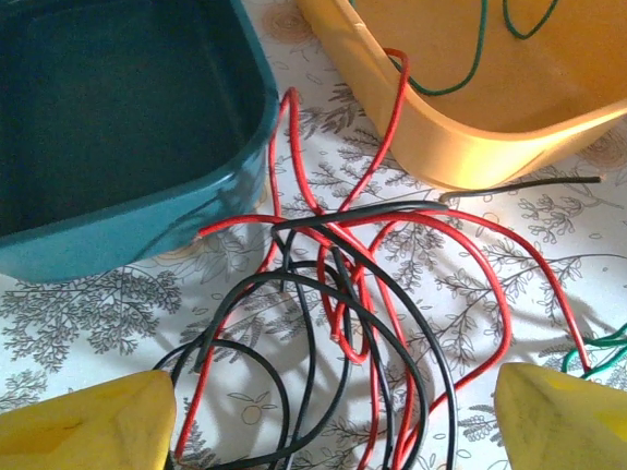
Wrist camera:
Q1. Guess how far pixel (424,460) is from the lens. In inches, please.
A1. 7.1

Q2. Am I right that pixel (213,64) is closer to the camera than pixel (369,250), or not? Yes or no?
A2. no

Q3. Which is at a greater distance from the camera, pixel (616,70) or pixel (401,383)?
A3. pixel (616,70)

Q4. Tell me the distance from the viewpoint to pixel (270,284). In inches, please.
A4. 8.5

